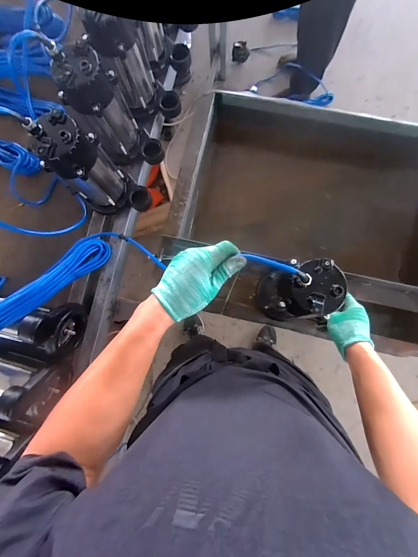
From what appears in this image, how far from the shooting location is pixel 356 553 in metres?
0.154

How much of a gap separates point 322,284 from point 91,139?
1.557ft

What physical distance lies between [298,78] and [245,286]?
4.320 feet

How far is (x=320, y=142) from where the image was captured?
728 millimetres

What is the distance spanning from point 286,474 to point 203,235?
26.62 inches

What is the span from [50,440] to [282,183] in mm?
818

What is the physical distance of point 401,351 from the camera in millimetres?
584

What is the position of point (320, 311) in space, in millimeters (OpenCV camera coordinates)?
(161, 48, 361)

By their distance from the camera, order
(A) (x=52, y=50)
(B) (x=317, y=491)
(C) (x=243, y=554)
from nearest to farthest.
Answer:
1. (C) (x=243, y=554)
2. (B) (x=317, y=491)
3. (A) (x=52, y=50)

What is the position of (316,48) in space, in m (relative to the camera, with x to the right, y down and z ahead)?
(0.519, -1.114, 1.209)

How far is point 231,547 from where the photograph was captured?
15.5 centimetres

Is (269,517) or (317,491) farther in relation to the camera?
(317,491)

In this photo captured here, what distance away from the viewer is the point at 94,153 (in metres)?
0.470

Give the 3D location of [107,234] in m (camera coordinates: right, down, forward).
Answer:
(-0.252, -0.108, 0.621)

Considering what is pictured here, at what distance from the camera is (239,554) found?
0.153 meters

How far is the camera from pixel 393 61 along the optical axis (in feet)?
4.582

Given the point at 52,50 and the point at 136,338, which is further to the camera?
the point at 52,50

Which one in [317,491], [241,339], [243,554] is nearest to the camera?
[243,554]

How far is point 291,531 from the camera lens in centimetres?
16.8

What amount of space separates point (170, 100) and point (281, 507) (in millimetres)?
762

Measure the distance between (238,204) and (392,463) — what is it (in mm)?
708

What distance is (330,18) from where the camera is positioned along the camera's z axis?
1.086 metres

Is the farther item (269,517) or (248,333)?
(248,333)
